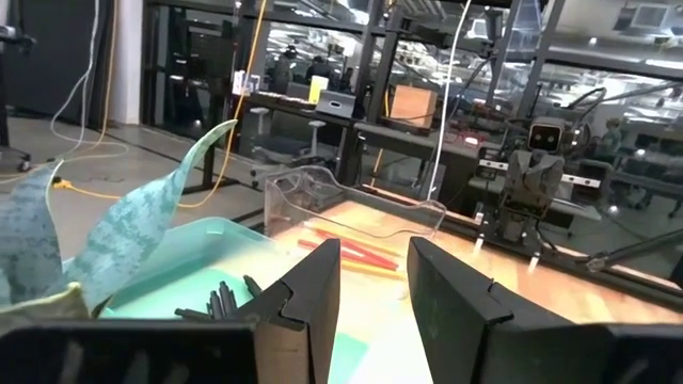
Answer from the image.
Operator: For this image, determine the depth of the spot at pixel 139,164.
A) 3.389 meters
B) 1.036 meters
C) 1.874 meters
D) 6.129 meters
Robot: A
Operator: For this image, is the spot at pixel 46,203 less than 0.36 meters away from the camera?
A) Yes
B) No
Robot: A
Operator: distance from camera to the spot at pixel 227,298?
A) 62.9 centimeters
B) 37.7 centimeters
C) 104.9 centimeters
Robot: B
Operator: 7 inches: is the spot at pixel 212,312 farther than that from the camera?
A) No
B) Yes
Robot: B
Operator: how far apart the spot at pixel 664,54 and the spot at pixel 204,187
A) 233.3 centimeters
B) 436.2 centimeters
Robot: B
